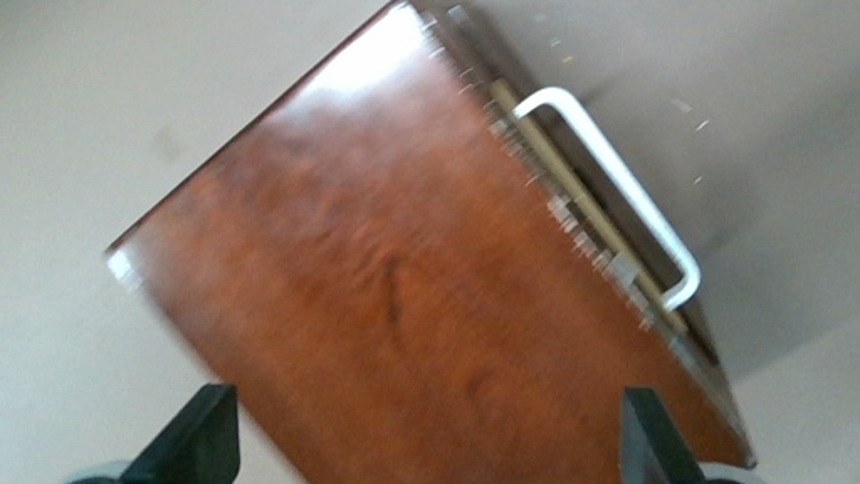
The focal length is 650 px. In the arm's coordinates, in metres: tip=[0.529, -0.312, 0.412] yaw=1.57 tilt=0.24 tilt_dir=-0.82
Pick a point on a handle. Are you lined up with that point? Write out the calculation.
Handle: at (570, 108)
Going straight down, the gripper lands at: (519, 176)
Offset right in the picture ≈ 0.026 m
Offset up in the picture ≈ 0.028 m
Picture right, in the arm's axes = (cos(yaw), sin(yaw)) = (cos(1.57), sin(1.57)) = (0.001, 1.000)
Picture up, in the arm's axes = (-sin(yaw), cos(yaw)) = (-1.000, 0.001)
Move = offset right × picture right + offset up × picture up = 0.026 × (0.001, 1.000) + 0.028 × (-1.000, 0.001) = (-0.028, 0.026) m
Target = tip + move = (0.529, -0.312) + (-0.028, 0.026) = (0.501, -0.286) m
Distance to move = √((-0.028)² + 0.026²) = 0.038 m
Lined up (within 0.02 m)? 0.038 ≥ 0.02, so no
